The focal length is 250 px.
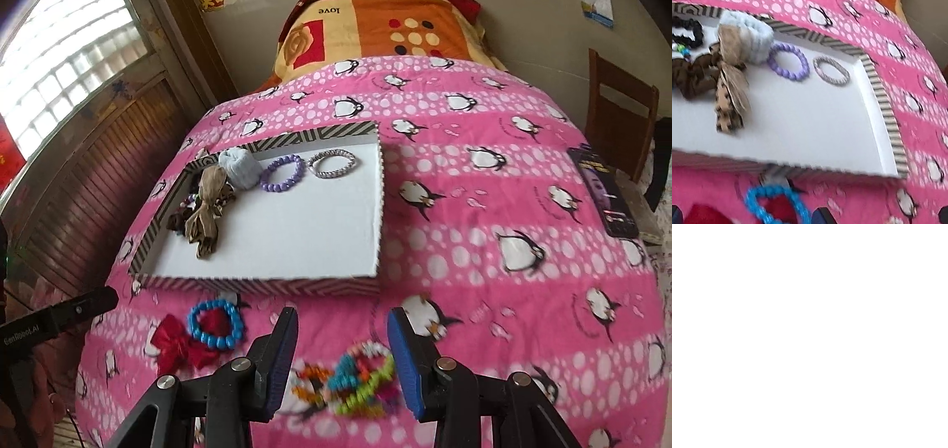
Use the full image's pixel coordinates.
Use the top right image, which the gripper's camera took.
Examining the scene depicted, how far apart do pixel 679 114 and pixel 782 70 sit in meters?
0.148

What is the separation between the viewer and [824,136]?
302mm

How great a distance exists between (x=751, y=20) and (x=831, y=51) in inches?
5.90

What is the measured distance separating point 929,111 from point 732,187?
439 mm

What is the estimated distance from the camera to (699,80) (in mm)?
245

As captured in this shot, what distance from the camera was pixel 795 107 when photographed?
0.308m

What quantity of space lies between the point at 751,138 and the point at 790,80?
0.112 meters

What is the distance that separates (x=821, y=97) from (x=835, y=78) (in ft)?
0.193

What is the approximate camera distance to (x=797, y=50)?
37.0 cm

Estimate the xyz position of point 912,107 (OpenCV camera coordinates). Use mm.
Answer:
(203, -15, 463)

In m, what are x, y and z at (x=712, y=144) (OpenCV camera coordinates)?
(-0.094, 0.031, 0.227)

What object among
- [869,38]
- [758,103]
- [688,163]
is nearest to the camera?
[688,163]

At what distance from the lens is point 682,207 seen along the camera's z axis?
7.11 inches

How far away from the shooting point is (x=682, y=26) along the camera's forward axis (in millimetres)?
302

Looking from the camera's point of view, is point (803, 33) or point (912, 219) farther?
point (803, 33)

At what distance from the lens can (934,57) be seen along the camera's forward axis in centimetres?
111.2

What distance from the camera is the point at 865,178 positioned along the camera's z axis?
0.261m

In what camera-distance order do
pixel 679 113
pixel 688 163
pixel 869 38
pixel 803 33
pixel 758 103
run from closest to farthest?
pixel 688 163 < pixel 679 113 < pixel 758 103 < pixel 803 33 < pixel 869 38

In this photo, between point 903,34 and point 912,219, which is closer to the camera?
point 912,219

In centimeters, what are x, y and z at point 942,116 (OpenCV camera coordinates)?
(31.0, -0.3, 52.0)

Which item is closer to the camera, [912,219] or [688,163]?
[688,163]

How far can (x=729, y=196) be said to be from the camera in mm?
207

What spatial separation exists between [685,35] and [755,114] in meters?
0.153
